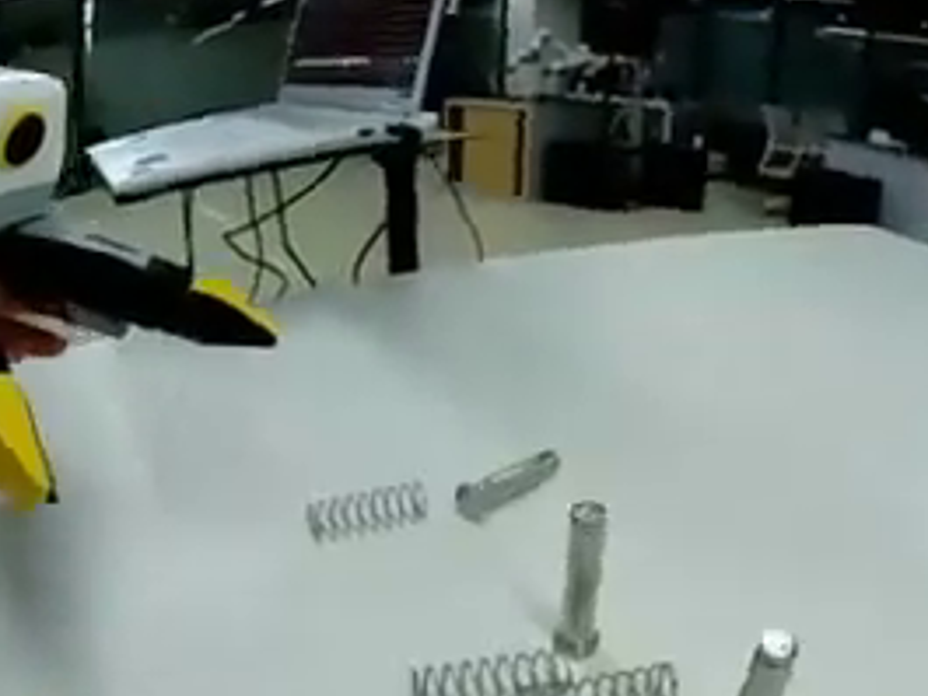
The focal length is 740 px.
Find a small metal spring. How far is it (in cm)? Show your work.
Location: (471, 683)
Edges: (411, 694), (577, 672)
Apparent size = sqrt((577 - 411)**2 + (694 - 672)**2) = 167 px
Actual size ~ 5.7 cm
Distance = focal length * actual size / apparent size = 740 * 5.7 / 167 = 25.3 cm
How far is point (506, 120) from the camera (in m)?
4.489
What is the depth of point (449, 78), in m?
4.916
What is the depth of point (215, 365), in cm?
48.1
